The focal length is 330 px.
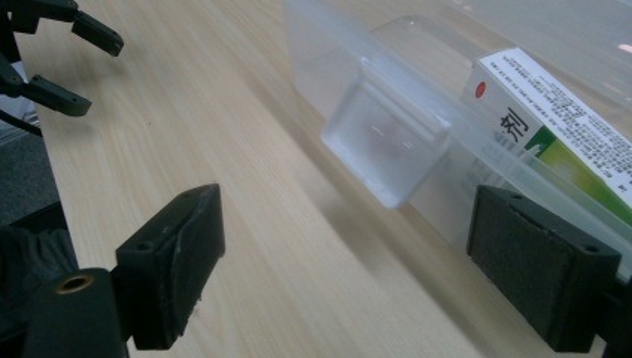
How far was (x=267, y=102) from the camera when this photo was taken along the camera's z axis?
0.968 ft

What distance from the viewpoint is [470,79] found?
183 millimetres

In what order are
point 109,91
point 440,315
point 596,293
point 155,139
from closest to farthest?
1. point 596,293
2. point 440,315
3. point 155,139
4. point 109,91

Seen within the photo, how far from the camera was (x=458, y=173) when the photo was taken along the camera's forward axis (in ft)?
0.573

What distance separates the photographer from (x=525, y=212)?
7.7 cm

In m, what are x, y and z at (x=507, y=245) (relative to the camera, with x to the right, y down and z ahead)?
(0.049, 0.017, 0.082)

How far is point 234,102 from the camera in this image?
297mm

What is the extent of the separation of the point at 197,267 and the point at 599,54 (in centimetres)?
41.1

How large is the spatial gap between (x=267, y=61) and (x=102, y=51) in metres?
0.181

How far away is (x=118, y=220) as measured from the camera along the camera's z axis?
0.237 meters

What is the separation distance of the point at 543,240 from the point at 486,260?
2.3 cm

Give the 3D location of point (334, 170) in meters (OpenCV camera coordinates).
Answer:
(0.015, -0.006, 0.254)

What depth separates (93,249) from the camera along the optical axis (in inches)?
8.84

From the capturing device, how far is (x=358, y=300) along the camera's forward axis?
202mm

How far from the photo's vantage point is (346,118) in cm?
19.5

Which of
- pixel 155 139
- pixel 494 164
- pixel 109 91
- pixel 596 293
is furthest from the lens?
pixel 109 91

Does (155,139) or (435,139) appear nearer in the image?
(435,139)

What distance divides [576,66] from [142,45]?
1.434 ft

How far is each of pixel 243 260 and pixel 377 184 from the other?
105 mm

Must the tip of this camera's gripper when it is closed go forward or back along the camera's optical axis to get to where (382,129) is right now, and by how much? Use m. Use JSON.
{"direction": "forward", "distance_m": 0.065}

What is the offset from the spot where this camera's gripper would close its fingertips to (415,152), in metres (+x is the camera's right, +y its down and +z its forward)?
(0.042, -0.020, 0.052)

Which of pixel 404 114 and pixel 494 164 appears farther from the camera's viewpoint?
pixel 404 114

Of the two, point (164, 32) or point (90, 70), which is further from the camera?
point (164, 32)

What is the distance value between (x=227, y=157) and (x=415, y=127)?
0.524 ft

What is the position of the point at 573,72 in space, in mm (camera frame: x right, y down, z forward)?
(242, -100, 302)

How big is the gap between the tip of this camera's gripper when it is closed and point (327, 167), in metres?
0.144

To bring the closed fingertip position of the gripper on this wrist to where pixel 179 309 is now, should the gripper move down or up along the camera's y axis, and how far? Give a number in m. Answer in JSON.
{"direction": "down", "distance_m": 0.022}
